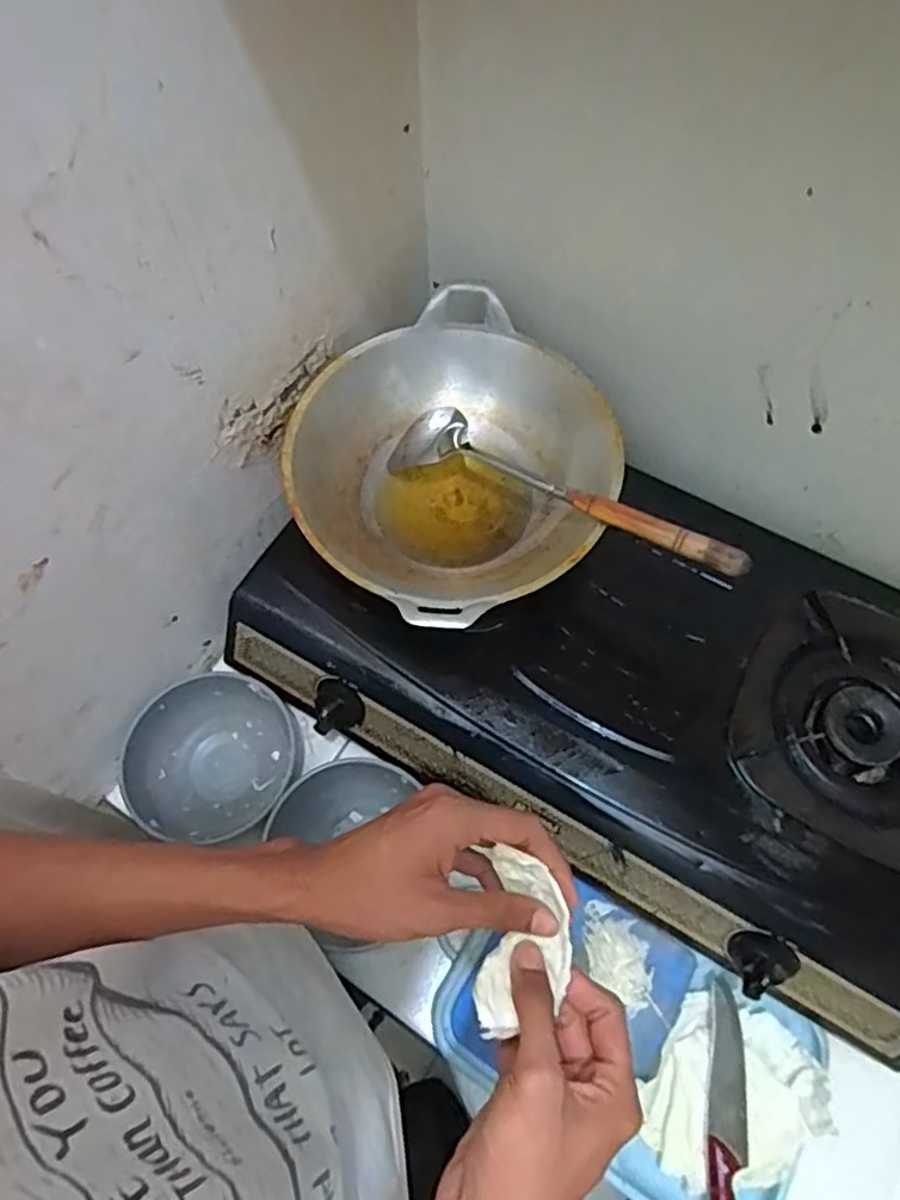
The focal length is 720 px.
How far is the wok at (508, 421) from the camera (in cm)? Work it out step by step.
Edge pixels: (338, 355), (561, 576)
Actual size ≈ 29.0 cm
Size in pixels = √((561 − 338)² + (576 − 355)²) = 314 px
Distance from the camera = focal length × actual size ÷ size in pixels = 720 × 29.0 ÷ 314 = 66.5 cm
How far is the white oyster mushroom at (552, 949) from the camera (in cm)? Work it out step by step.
Edge pixels: (509, 846), (504, 1041)
Actual size ≈ 10.5 cm
Size in pixels = √((509 − 504)² + (1041 − 846)²) = 195 px
Distance from the camera = focal length × actual size ÷ size in pixels = 720 × 10.5 ÷ 195 = 38.8 cm
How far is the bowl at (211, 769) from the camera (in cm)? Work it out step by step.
Edge pixels: (122, 757), (304, 757)
Actual size ≈ 18.7 cm
Size in pixels = 304 − 122 = 182 px
Distance from the camera = focal length × actual size ÷ size in pixels = 720 × 18.7 ÷ 182 = 74.0 cm
